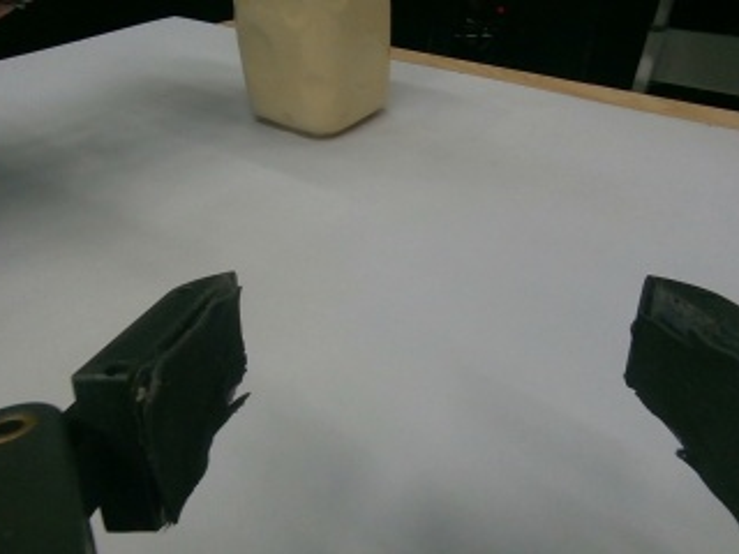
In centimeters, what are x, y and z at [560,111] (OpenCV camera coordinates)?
(14.3, -12.4, 37.2)

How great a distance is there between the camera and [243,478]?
15.8cm

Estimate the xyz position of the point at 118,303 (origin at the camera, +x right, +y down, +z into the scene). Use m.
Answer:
(-0.109, 0.012, 0.222)

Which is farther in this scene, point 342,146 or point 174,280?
point 342,146

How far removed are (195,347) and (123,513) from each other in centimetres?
2.3

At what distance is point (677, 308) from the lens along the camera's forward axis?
0.079 meters

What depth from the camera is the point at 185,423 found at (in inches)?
2.84

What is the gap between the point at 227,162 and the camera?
321 mm

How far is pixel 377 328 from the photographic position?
206 mm

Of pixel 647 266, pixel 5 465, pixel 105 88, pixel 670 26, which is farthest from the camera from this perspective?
pixel 670 26

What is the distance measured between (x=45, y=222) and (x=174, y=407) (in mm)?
257

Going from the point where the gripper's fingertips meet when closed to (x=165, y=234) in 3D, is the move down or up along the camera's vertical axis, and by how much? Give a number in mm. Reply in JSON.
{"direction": "up", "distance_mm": 28}

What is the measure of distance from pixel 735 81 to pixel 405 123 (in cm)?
149.5

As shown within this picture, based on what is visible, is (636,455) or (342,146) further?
(342,146)

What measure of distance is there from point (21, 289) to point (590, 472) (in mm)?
246

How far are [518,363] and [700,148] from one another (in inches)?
9.46

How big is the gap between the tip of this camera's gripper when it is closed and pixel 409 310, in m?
0.102

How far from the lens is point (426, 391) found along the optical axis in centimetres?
18.1

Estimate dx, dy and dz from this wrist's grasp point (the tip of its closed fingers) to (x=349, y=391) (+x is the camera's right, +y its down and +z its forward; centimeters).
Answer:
(-1.9, 3.5, 7.0)

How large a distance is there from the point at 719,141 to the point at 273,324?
321mm

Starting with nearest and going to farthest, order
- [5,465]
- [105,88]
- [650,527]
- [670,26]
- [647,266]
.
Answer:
[5,465] → [650,527] → [647,266] → [105,88] → [670,26]

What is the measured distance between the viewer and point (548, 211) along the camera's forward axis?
270 mm

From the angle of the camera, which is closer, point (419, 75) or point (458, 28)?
point (419, 75)

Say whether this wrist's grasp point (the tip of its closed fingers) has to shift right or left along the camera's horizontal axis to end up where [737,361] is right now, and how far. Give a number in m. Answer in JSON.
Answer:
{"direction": "right", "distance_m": 0.039}

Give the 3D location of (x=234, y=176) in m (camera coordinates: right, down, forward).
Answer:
(-0.082, -0.061, 0.307)

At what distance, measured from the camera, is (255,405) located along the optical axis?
0.179 m

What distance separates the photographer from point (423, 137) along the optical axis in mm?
344
